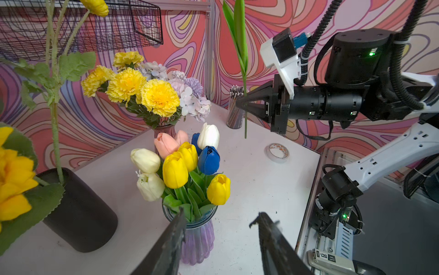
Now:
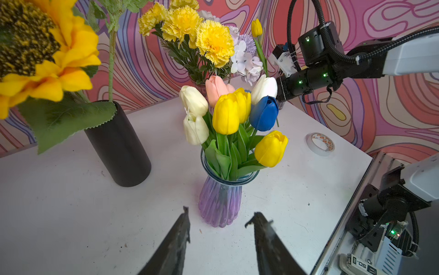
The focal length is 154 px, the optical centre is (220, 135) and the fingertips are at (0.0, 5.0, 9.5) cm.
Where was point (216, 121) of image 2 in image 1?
[165, 179]
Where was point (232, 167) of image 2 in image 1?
[193, 208]
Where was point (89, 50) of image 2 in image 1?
[24, 177]
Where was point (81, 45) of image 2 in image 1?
[15, 175]
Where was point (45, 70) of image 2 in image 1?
out of view
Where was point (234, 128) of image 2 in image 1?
[183, 181]
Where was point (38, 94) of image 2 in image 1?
out of view
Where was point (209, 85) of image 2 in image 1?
[157, 143]
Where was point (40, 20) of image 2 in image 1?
out of view
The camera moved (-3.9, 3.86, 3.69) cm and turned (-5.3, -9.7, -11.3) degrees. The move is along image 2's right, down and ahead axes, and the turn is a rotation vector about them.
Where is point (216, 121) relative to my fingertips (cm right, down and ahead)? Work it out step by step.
In image 1: (165, 179)
Lens distortion: small, but non-square pixels can throw off triangulation
Estimated depth ≈ 17.7 cm
Right of the camera = (x - centre x) × depth / focal length = (216 - 220) × 17.7 / 154 = -0.5 cm
Down from the camera = (y - centre y) × depth / focal length = (121 - 135) × 17.7 / 154 = -1.6 cm
From the fingertips = (right, down, depth) - fingertips = (-0.5, -1.6, 17.7) - (0.0, 5.0, 9.5) = (-0.5, -6.6, 8.2) cm
Would closing now pinch that exact spot? no
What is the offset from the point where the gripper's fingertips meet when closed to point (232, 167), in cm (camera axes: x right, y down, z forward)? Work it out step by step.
In image 1: (193, 208)
Lens distortion: small
Without the rotation = (193, 208) rotated by (5.3, 9.7, 11.3) degrees = (208, 186)
Disparity in x = 208 - 232 = -24 px
Pixels from centre = 208 - 220 = -12 px
Depth = (focal length × move right - pixels from centre × move ahead) / disparity = (154 × (-3.9) - (-12) × 3.69) / (-24) = (-600.6 - (-44.28)) / (-24) = -556.32 / (-24) = 23.2 cm
Right of the camera ≈ 1.8 cm
Down from the camera ≈ 4.6 cm
From the fingertips = (right, down, depth) - fingertips = (1.8, 4.6, 23.2) - (0.0, 5.0, 9.5) = (1.8, -0.4, 13.7) cm
Would closing now pinch that exact spot? no
